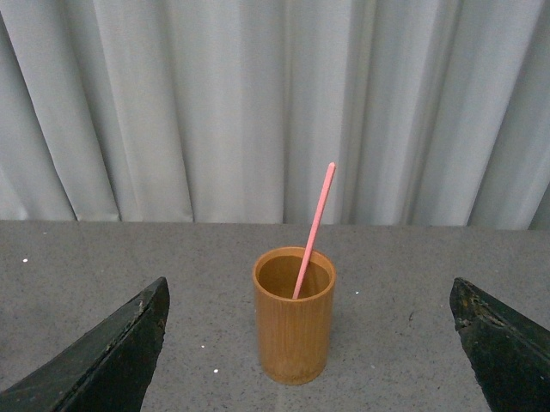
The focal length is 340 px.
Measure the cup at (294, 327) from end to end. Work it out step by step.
Actual span ≈ 14.8 cm
Edge pixels: (294, 246), (294, 384)
Span in the image = 384 − 246 = 138 px
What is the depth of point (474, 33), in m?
0.52
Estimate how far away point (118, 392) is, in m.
0.07
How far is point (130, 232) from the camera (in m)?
0.62
